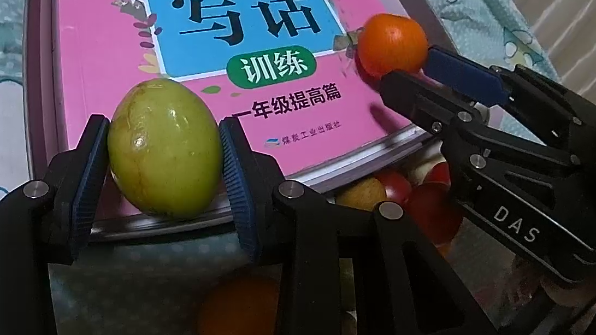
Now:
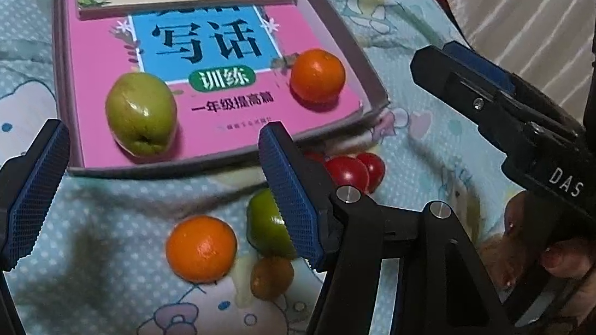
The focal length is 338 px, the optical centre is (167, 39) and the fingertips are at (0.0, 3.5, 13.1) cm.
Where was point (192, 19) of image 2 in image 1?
out of view
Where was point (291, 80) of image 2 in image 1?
[360, 60]
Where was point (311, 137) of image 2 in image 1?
[398, 147]
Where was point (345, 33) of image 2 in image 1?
out of view
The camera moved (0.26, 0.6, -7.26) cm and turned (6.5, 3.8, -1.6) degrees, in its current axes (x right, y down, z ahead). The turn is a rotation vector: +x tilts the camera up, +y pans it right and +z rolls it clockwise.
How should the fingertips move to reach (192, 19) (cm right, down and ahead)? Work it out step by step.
In image 1: out of view, so can't triangulate
Estimated depth ~ 27.4 cm
Right of the camera = (x - centre x) * depth / focal length = (192 - 167) * 27.4 / 338 = 2.0 cm
Down from the camera = (y - centre y) * depth / focal length = (19 - 39) * 27.4 / 338 = -1.6 cm
Offset = (right, down, depth) - fingertips = (2.0, -1.6, 27.4) - (0.0, 3.5, 13.1) = (2.0, -5.1, 14.3) cm
Would the fingertips close on that exact spot? no
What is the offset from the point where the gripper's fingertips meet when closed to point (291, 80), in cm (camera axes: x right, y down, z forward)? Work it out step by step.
In image 1: (360, 60)
Lens distortion: too large to triangulate
Estimated depth ~ 23.4 cm
Right of the camera ~ 9.0 cm
Down from the camera ~ 3.0 cm
Offset = (right, down, depth) - fingertips = (9.0, 3.0, 23.4) - (0.0, 3.5, 13.1) = (9.0, -0.5, 10.3) cm
Would the fingertips close on that exact spot? no
